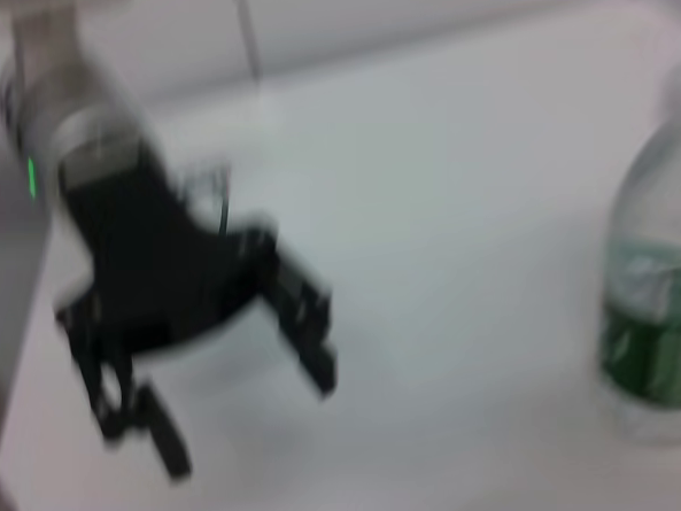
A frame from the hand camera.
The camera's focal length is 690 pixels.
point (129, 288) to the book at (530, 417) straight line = book not found
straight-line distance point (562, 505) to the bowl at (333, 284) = no bowl visible
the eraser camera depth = no eraser in view
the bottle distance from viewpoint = 28.7 centimetres
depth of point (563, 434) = 35.7 centimetres
